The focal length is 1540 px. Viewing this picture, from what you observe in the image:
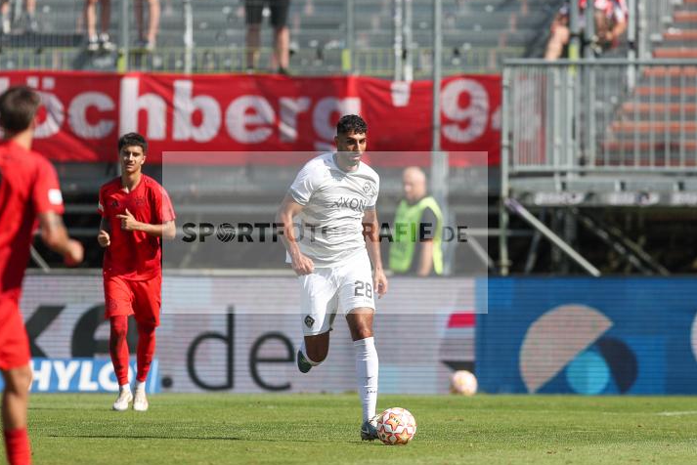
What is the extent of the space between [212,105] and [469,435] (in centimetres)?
1052

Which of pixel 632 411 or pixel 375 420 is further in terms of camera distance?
pixel 632 411

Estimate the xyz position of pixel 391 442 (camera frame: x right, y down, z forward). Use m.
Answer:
(0.32, 1.56, 11.47)

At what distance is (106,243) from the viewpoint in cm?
1374

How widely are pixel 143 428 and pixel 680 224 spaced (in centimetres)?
1386

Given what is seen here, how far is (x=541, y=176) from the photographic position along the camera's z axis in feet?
73.7

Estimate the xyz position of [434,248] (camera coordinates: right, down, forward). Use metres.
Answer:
(1.20, 0.23, 21.58)

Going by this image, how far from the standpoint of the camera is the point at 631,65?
22487mm

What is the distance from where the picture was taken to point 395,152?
22.0 m

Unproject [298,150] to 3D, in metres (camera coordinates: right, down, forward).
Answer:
(-0.71, -1.17, 22.04)

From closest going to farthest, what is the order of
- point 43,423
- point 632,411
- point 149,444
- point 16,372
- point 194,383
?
point 16,372 < point 149,444 < point 43,423 < point 632,411 < point 194,383

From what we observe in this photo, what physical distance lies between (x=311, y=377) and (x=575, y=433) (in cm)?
863

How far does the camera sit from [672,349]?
21101 mm

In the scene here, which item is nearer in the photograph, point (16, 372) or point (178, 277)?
point (16, 372)

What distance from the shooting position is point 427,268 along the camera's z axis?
71.1 feet

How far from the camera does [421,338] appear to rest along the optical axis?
2128 cm

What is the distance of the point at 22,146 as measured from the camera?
807 centimetres

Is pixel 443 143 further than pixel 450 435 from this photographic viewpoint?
Yes

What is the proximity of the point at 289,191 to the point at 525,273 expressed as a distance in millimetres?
11961

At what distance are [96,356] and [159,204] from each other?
717 centimetres

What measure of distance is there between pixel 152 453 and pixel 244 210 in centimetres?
1207

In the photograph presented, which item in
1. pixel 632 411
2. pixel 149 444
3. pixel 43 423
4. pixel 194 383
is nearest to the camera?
pixel 149 444

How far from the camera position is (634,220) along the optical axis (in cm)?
2445
